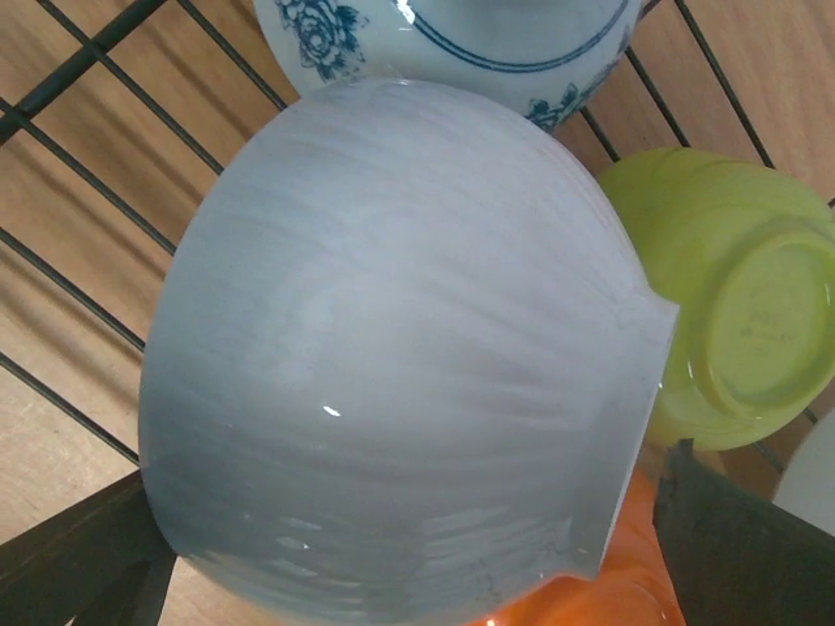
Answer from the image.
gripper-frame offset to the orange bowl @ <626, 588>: right: 5.7cm, down: 5.7cm and forward: 2.1cm
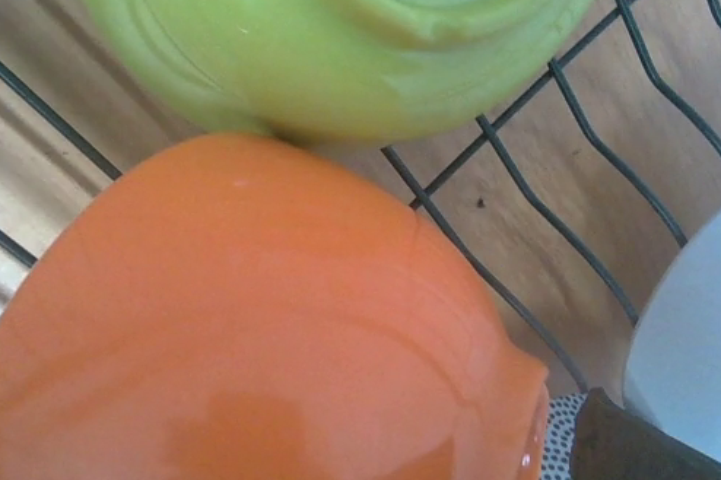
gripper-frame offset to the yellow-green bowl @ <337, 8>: right: 0.4cm, up: 6.5cm and forward: 2.4cm
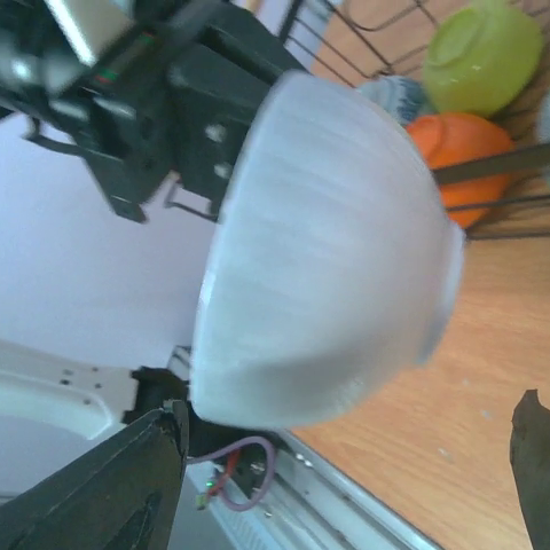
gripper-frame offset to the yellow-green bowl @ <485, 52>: right: 11.2cm, up: 7.4cm and forward: 33.9cm
